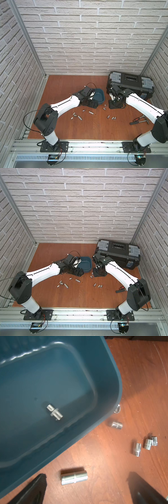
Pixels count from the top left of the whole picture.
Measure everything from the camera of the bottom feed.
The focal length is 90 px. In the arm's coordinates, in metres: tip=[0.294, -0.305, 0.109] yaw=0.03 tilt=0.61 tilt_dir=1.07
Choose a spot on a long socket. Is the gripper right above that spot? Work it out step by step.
Long socket: at (73, 477)
Where the gripper would land: (72, 451)
Error right in the image ≈ 0.000 m
Error up in the image ≈ -0.041 m
Image right, in the arm's axes = (cos(yaw), sin(yaw)) = (cos(0.03), sin(0.03)) = (1.000, 0.030)
Image up, in the arm's axes = (-sin(yaw), cos(yaw)) = (-0.030, 1.000)
Move = error right × image right + error up × image up = 0.000 × (1.000, 0.030) + (-0.041) × (-0.030, 1.000) = (0.001, -0.041) m
Target = tip + move = (0.294, -0.305) + (0.001, -0.041) = (0.295, -0.346) m
Length of the move = √(0.001² + (-0.041)²) = 0.041 m
Lined up (within 0.02 m)? 0.041 ≥ 0.02, so no
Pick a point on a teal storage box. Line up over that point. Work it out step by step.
Teal storage box: at (108, 372)
Where the gripper would land: (72, 451)
Error right in the image ≈ 0.049 m
Error up in the image ≈ 0.128 m
Image right, in the arm's axes = (cos(yaw), sin(yaw)) = (cos(0.03), sin(0.03)) = (1.000, 0.030)
Image up, in the arm's axes = (-sin(yaw), cos(yaw)) = (-0.030, 1.000)
Move = error right × image right + error up × image up = 0.049 × (1.000, 0.030) + 0.128 × (-0.030, 1.000) = (0.045, 0.129) m
Target = tip + move = (0.294, -0.305) + (0.045, 0.129) = (0.339, -0.176) m
Length of the move = √(0.045² + 0.129²) = 0.137 m
Lined up before moving (within 0.02 m)? 0.137 ≥ 0.02, so no
